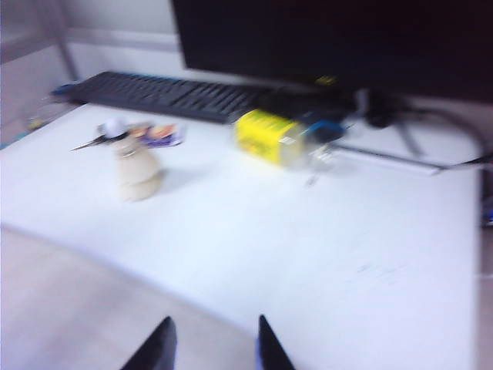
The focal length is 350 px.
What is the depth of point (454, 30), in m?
0.399
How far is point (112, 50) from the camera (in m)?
0.838
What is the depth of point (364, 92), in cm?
55.5
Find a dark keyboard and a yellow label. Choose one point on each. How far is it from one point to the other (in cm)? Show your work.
Dark keyboard: at (196, 99), depth ≈ 66.6 cm
Yellow label: at (259, 129), depth ≈ 49.7 cm
Difference in the image plane ≈ 14.2 cm
Depth difference = 66.6 − 49.7 = 16.9 cm
Total distance = √(difference in the image plane² + depth difference²) = √(14.2² + 16.9²) = 22.1 cm
